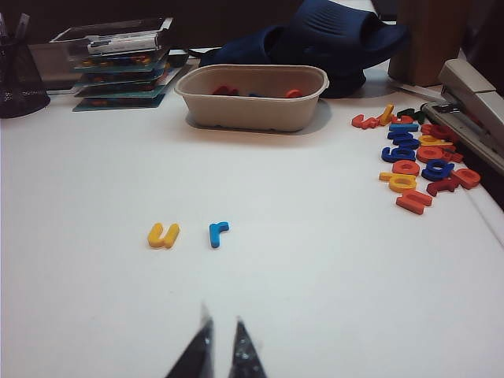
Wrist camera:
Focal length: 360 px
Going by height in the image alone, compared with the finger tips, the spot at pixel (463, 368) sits lower.
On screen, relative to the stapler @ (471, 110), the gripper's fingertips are lower.
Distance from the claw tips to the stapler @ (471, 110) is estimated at 15in.
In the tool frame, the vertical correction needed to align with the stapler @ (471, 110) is 2in down.
